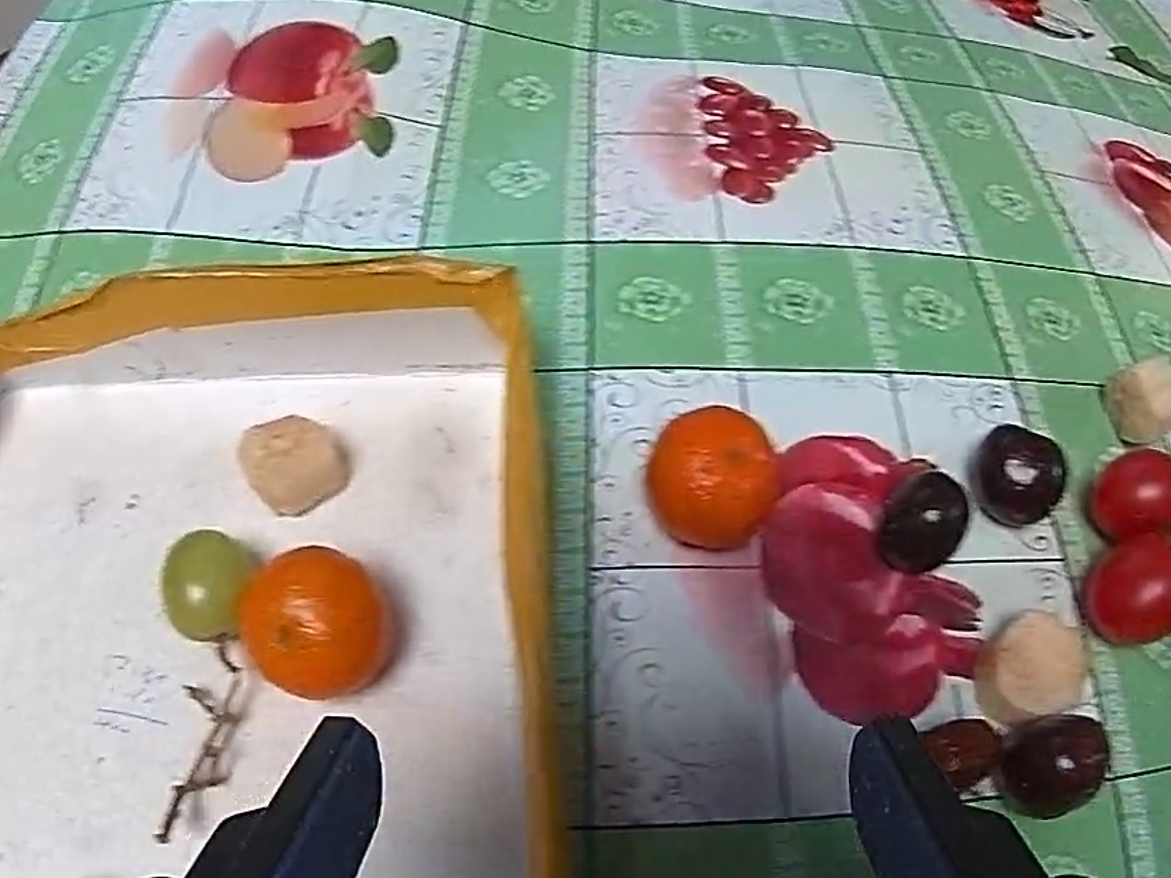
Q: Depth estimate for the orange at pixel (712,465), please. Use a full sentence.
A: From the lens, the orange at pixel (712,465) is about 20.8 cm away.
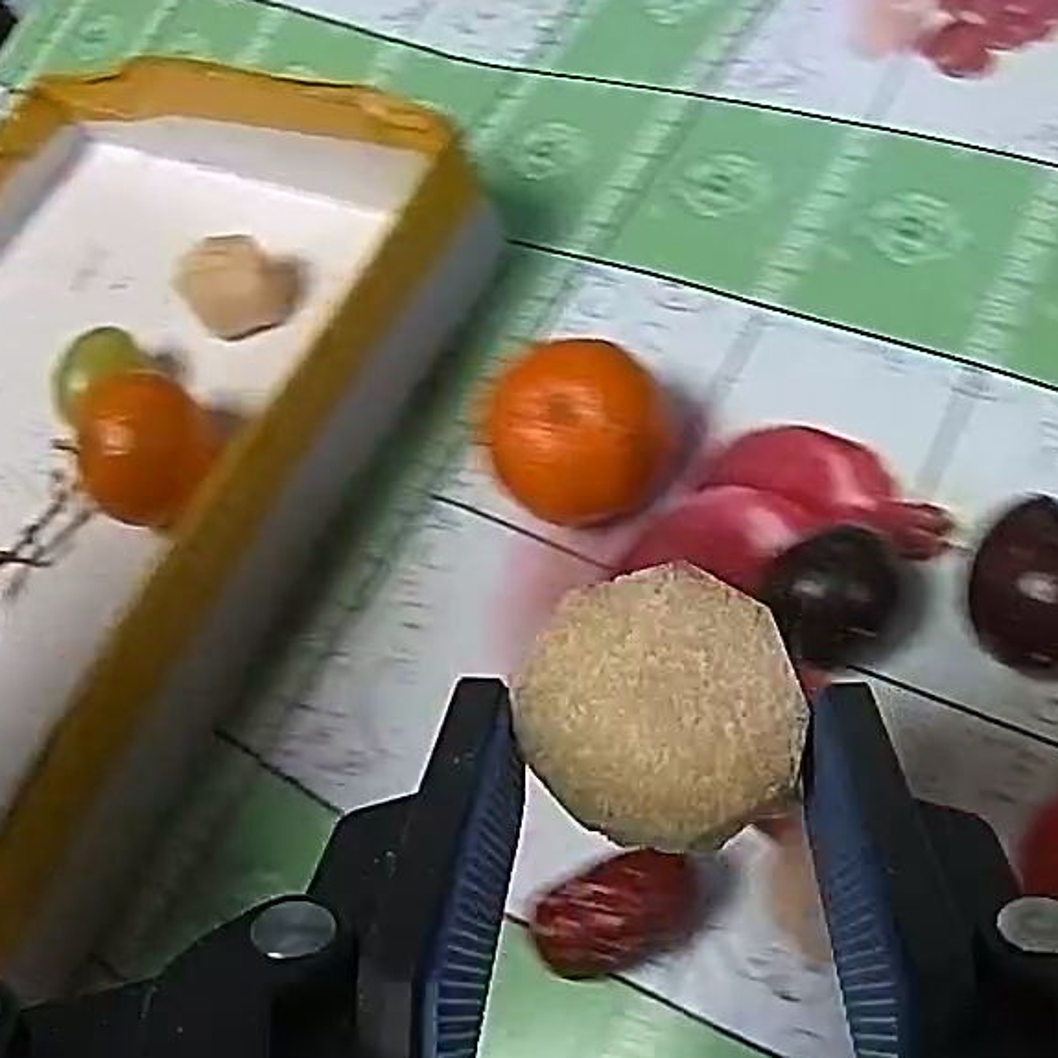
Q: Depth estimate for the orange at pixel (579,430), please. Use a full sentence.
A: From the lens, the orange at pixel (579,430) is about 20.8 cm away.
